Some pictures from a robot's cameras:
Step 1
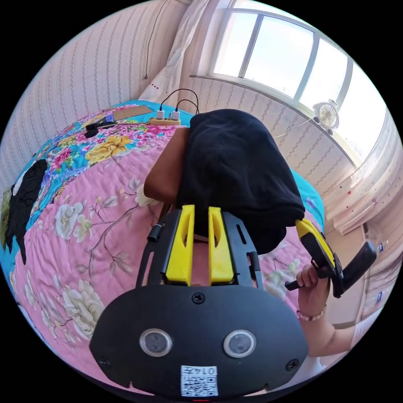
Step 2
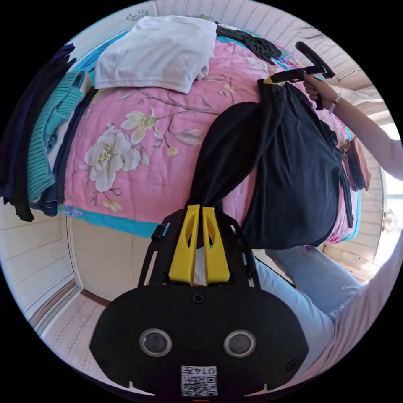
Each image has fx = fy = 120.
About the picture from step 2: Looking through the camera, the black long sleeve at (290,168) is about 0.243 metres away.
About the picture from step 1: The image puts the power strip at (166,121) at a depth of 0.577 metres.
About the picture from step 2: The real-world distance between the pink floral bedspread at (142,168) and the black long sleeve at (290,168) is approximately 0.334 metres.
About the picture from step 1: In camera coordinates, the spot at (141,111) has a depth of 0.684 metres.
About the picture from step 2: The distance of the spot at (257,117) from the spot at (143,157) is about 0.250 metres.
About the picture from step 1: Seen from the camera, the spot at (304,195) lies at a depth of 0.457 metres.
